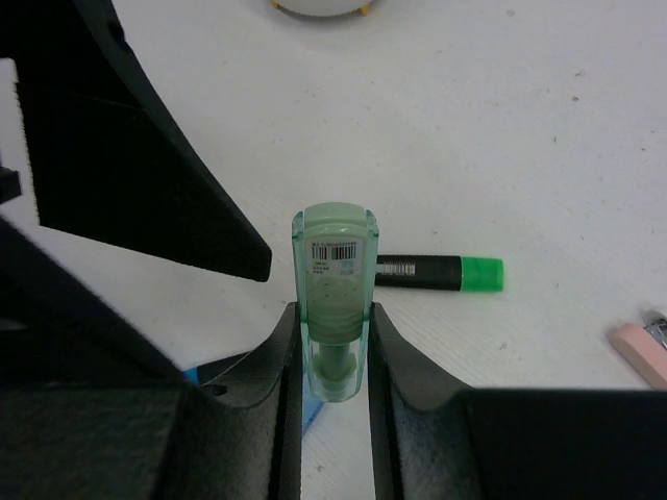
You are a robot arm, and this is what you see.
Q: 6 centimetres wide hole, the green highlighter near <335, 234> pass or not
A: yes
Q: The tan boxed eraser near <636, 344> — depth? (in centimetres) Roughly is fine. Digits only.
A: 28
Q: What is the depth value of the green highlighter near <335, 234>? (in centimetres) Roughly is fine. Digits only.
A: 12
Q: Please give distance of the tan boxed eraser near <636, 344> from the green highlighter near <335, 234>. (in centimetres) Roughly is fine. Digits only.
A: 27
